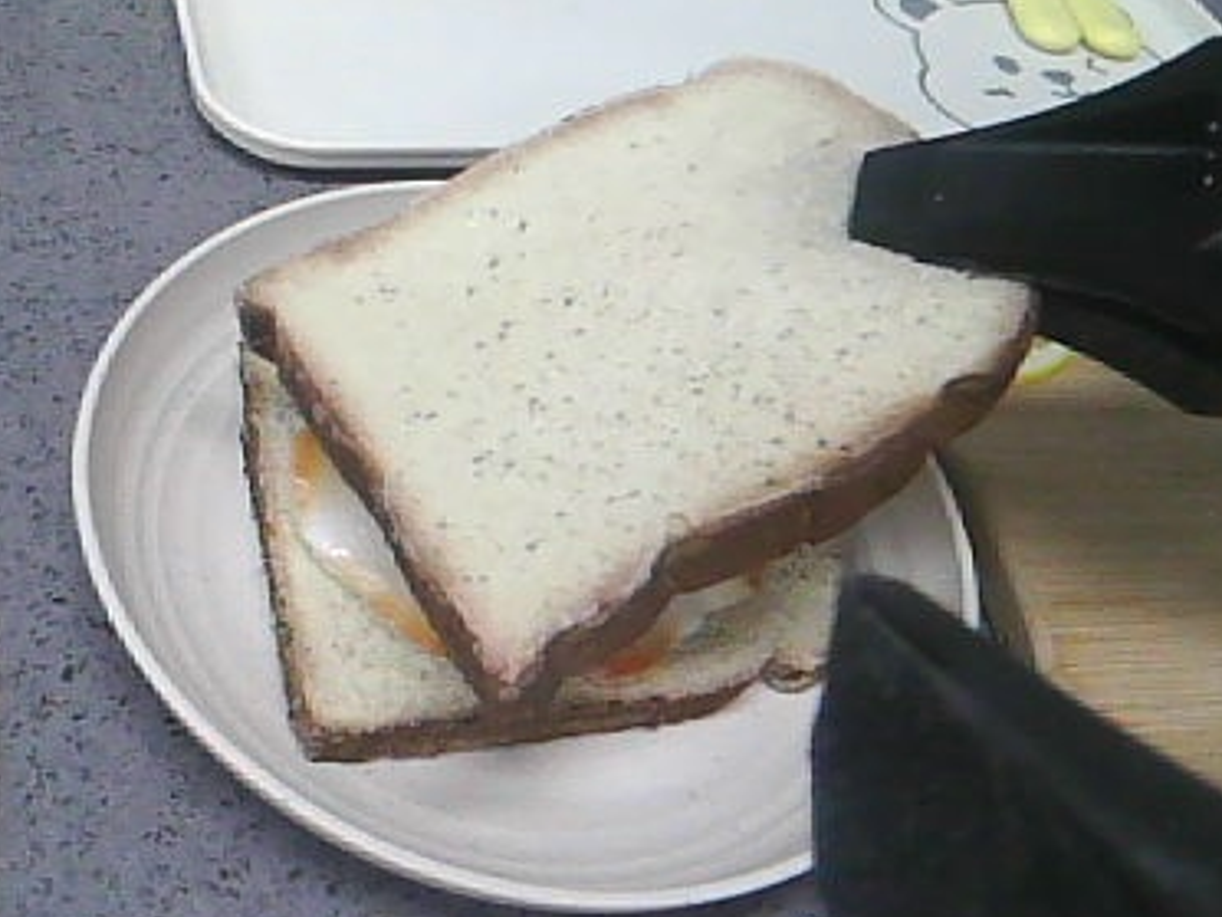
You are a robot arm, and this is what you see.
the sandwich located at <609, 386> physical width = 15 cm
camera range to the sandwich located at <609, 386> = 30 cm
